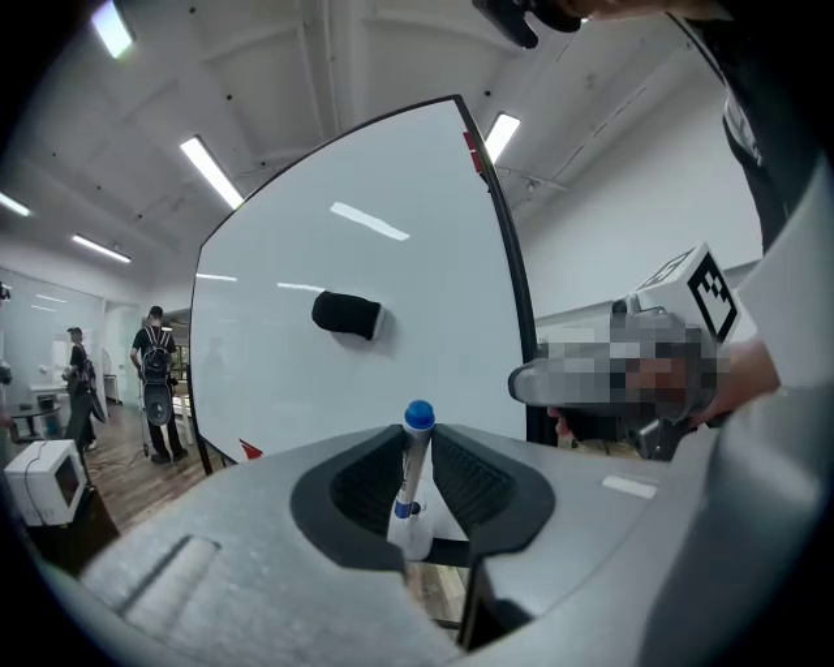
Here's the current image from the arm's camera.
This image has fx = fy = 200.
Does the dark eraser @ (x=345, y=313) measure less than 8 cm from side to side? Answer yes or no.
yes
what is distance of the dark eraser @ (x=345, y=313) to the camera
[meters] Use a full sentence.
The dark eraser @ (x=345, y=313) has a depth from the camera of 0.273 m.
